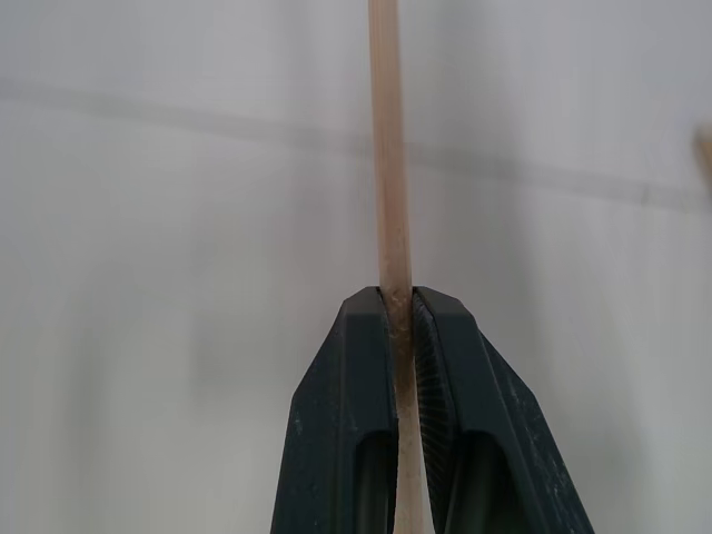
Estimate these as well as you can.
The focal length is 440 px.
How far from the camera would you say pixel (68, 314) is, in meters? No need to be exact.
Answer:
Around 0.12 m.
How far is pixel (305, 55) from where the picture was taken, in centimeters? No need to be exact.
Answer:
Around 15 cm.
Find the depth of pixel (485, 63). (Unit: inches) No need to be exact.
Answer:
Maybe 6 in.
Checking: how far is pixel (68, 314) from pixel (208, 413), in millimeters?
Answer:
Around 47 mm.
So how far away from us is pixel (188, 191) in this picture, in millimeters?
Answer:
Its depth is about 130 mm.
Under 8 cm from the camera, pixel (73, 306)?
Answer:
Nope
